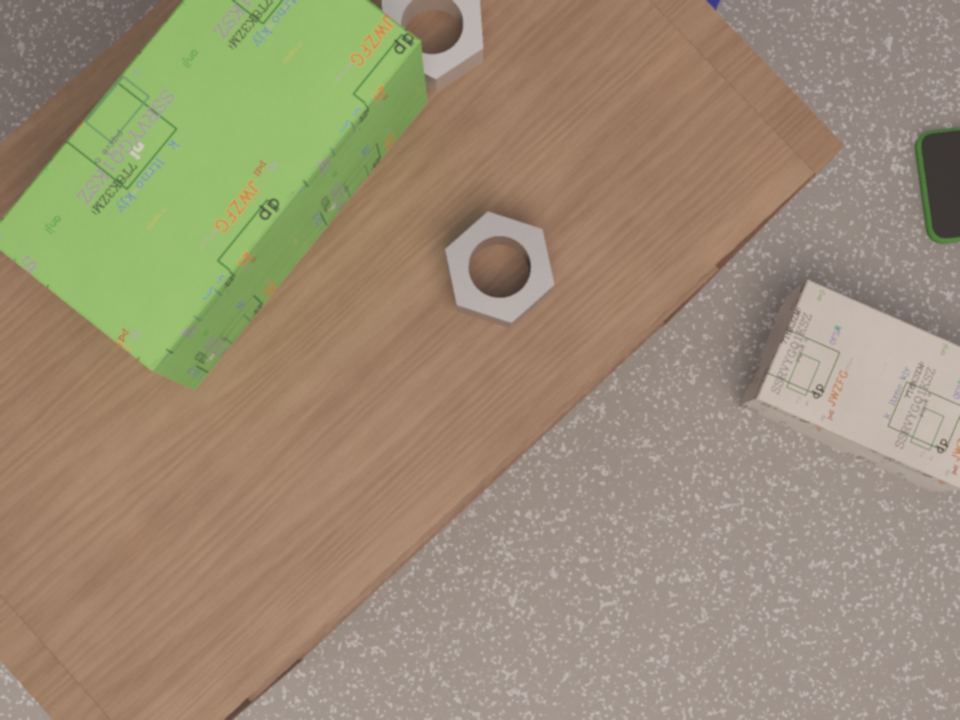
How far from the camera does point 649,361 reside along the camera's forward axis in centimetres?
97.2

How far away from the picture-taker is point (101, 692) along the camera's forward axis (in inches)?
20.59

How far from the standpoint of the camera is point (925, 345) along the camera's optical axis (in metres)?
0.91

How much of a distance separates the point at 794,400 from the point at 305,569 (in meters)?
0.45

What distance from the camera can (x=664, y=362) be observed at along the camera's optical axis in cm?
97.2

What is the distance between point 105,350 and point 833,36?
0.60 meters

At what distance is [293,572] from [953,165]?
0.60m

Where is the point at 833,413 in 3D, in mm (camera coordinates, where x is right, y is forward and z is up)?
(199, 905, -30)

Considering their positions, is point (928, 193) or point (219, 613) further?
point (928, 193)

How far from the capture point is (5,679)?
0.95 meters

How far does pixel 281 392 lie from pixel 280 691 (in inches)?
18.17

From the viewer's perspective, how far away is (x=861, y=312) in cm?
91.1

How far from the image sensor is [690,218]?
0.54m

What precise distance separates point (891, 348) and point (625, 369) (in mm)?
158

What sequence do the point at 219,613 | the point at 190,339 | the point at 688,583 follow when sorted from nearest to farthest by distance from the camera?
the point at 190,339
the point at 219,613
the point at 688,583

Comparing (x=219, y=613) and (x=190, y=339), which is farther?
(x=219, y=613)

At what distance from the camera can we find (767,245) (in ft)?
3.21

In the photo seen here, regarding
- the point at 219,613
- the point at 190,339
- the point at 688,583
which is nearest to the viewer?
the point at 190,339

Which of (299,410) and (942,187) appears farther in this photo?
(942,187)

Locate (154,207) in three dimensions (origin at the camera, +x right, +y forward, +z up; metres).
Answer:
(-0.094, 0.465, 0.044)

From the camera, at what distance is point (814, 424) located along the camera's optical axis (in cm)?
90.8

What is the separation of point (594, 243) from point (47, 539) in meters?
0.20

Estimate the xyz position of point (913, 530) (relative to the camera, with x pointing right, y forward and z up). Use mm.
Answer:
(259, 963, -102)
